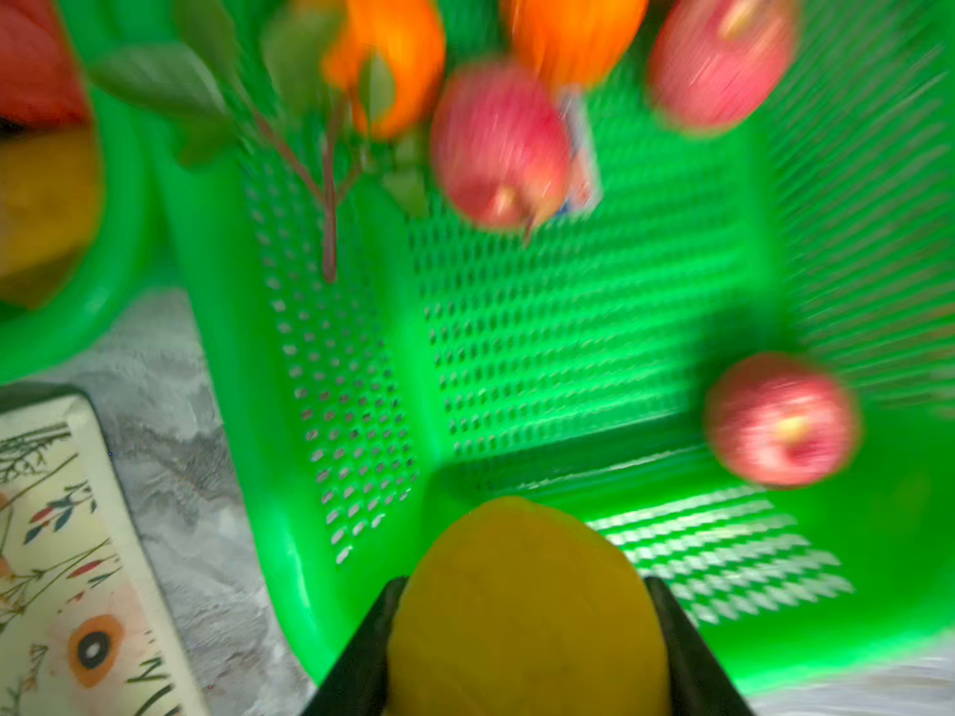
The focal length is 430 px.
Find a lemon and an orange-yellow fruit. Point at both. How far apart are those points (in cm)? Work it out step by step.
Lemon: pixel (525, 647), depth ≈ 6.7 cm
Orange-yellow fruit: pixel (572, 38), depth ≈ 17.6 cm
Offset in the image plane ≈ 16.6 cm
Depth offset = 17.6 - 6.7 = 10.9 cm
Total distance = √(offset in the image plane² + depth offset²) = √(16.6² + 10.9²) = 19.9 cm
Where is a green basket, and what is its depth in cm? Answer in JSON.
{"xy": [487, 366], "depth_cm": 23.2}
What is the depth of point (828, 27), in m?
0.175
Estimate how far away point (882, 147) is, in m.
0.167
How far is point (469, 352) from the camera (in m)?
0.231
